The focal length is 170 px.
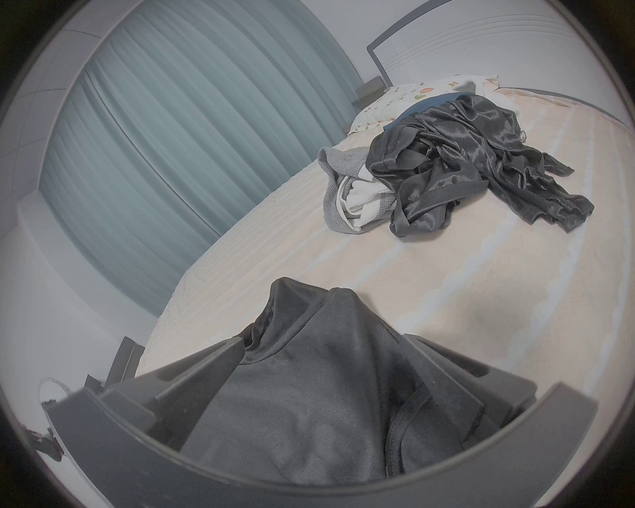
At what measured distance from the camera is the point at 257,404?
13.9 centimetres

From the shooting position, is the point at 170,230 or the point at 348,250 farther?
the point at 170,230

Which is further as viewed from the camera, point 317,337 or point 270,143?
point 270,143

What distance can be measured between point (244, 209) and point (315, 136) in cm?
80.4

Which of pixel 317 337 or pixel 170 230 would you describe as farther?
pixel 170 230

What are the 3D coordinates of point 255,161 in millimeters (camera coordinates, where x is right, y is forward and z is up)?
(-459, 1149, 699)

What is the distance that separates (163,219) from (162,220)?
0.73 inches

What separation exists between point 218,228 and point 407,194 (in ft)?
4.978

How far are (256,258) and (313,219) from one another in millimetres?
177

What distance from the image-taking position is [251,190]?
125.3 centimetres

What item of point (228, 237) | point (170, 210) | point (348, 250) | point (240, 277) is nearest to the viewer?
point (348, 250)

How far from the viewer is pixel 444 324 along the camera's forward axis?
111 millimetres

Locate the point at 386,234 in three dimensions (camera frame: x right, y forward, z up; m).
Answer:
(0.092, 0.215, 0.026)

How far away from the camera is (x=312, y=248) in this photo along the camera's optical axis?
0.976ft

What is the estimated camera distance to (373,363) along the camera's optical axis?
4.37 inches

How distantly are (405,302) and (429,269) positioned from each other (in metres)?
0.042

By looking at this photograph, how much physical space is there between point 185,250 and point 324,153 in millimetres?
1676

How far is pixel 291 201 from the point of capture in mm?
588

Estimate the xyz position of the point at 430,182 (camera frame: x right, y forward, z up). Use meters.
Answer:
(0.128, 0.163, 0.081)

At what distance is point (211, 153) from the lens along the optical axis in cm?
103.3

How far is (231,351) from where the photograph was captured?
0.076m

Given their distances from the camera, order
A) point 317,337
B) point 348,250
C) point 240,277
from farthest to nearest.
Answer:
point 240,277 > point 348,250 > point 317,337

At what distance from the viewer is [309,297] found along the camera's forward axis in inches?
8.03
